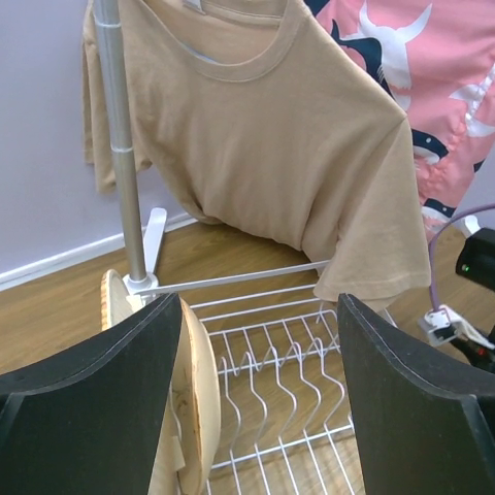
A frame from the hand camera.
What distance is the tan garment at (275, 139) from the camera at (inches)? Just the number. 18.0
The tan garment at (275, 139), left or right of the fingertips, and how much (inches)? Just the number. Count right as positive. 0.3
